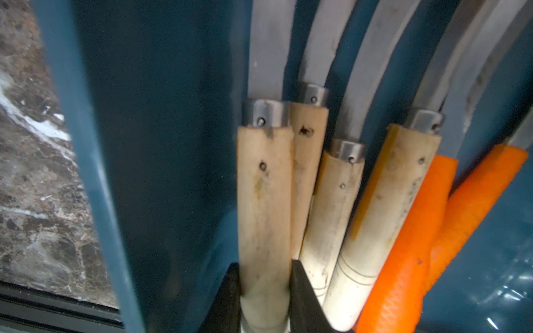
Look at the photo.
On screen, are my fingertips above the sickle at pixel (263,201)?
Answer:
No.
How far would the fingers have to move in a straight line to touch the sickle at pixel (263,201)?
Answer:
Distance is 0.049 meters.
